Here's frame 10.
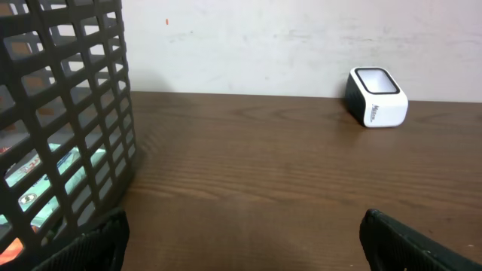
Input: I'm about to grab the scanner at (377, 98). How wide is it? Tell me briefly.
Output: I'd estimate 126 mm.
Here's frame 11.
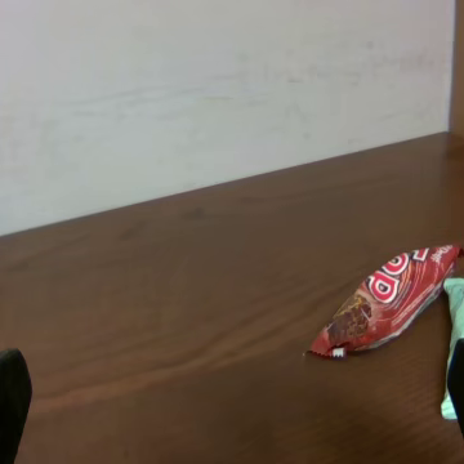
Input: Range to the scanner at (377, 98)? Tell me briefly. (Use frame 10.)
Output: The depth is 460 mm.
